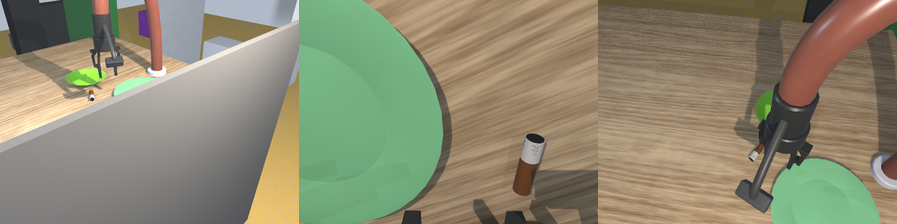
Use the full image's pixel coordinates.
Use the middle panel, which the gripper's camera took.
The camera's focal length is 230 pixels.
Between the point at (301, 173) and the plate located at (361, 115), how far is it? 10.3 cm
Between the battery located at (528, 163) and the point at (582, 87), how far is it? 8.2 cm
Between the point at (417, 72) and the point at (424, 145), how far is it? 7.0 cm
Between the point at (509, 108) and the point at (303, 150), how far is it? 20.5 cm
